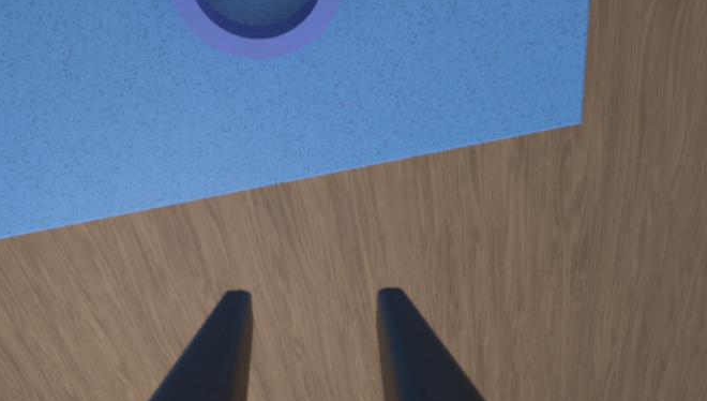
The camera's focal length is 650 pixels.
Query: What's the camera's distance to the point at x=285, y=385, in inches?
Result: 71.8 in
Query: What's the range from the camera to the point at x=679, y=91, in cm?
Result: 146.3 cm
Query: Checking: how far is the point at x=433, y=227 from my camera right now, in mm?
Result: 1582 mm
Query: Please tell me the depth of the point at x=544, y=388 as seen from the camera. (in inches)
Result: 77.9 in
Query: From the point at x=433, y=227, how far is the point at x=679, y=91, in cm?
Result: 61.7 cm
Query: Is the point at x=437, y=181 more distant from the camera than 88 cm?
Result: yes
